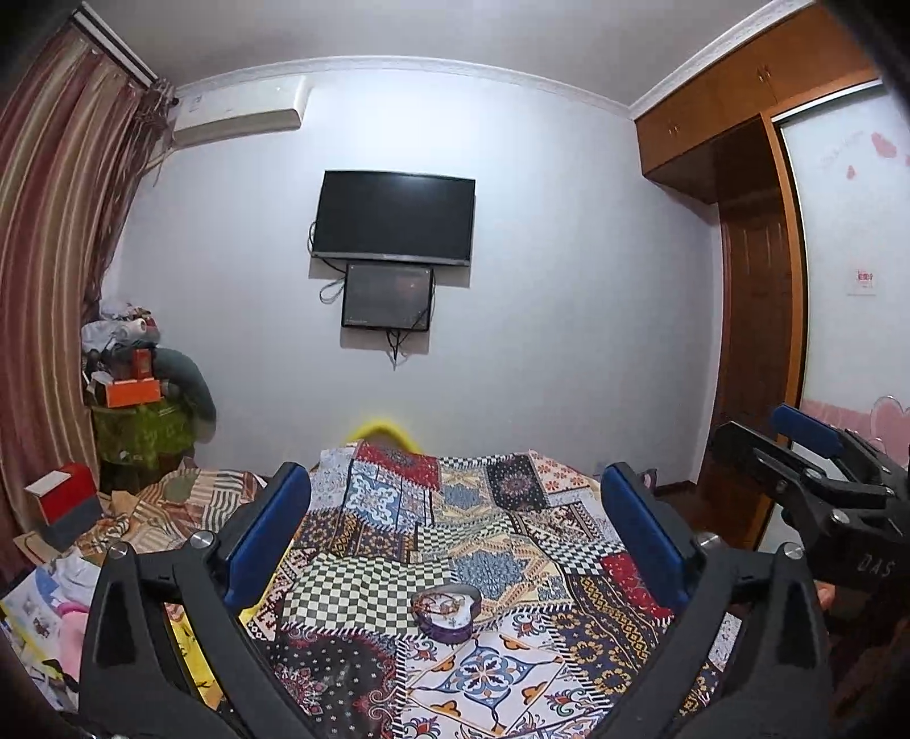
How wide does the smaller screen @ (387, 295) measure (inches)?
15.4 in

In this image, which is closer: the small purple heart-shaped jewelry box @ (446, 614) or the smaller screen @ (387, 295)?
the small purple heart-shaped jewelry box

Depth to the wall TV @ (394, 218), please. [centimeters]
145.7 cm

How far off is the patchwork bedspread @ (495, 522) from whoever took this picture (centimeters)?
67.9 cm

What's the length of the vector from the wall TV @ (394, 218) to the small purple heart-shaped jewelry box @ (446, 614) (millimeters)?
1487 mm

